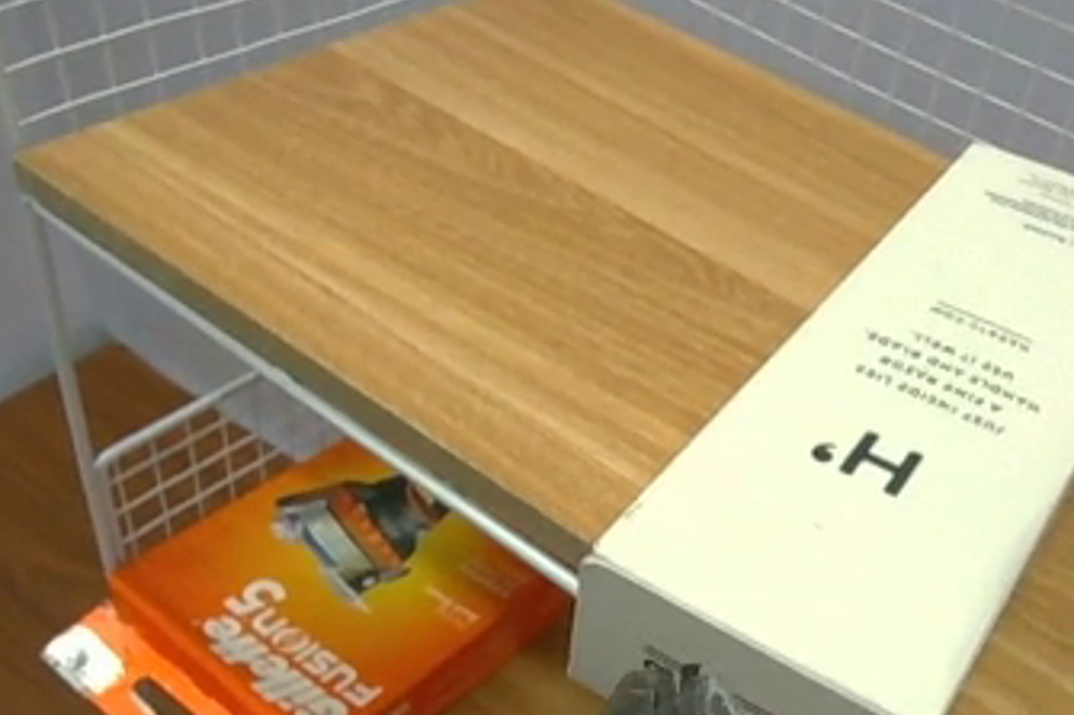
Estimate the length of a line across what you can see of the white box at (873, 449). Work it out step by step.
Actual size: about 5.6 cm
Opposite edges: (748, 381), (1038, 539)
Size in the image = sqrt((1038 - 748)^2 + (539 - 381)^2) = 330 px
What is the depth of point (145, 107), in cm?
31.0
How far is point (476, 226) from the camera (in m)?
0.298
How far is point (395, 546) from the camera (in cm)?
41.7
